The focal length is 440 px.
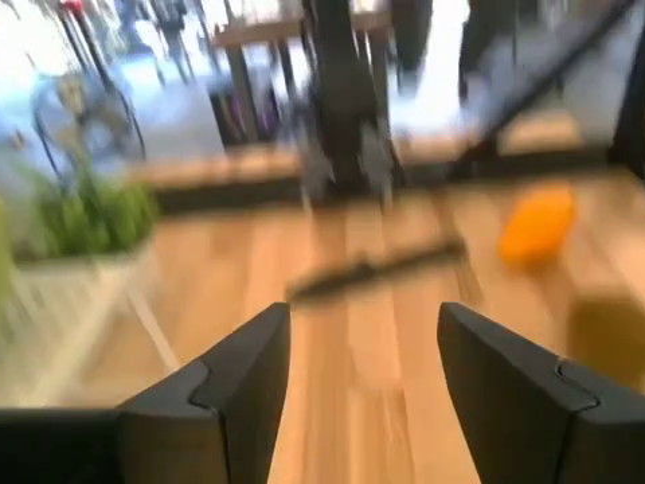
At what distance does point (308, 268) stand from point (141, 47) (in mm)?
4402

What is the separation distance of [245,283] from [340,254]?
0.368ft

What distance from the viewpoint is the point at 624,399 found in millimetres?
60

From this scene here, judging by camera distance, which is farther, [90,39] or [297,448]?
[90,39]

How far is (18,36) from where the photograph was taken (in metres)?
3.938

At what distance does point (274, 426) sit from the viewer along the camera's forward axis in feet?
0.288

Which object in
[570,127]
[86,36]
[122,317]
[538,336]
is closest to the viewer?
[538,336]

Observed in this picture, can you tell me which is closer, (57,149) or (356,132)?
(356,132)

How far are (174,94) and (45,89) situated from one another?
1.334m

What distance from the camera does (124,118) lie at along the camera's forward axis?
2.943 metres

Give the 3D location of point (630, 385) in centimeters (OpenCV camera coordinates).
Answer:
(22.8, 10.6, 31.2)

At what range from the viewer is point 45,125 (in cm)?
282.5

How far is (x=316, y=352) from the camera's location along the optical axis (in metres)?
0.392

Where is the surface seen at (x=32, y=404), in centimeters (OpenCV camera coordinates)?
(-14.4, 8.1, 21.7)

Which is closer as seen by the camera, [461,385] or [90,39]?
[461,385]

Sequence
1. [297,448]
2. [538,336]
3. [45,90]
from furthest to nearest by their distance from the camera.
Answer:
[45,90], [538,336], [297,448]

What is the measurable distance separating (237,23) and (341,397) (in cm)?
174.8

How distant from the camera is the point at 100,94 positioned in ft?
9.687

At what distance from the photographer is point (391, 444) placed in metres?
0.313

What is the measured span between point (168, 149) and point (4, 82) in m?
2.320

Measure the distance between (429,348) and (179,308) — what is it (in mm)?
263

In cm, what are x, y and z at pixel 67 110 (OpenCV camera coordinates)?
(-165.4, -85.1, 284.7)

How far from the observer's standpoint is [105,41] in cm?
399.6
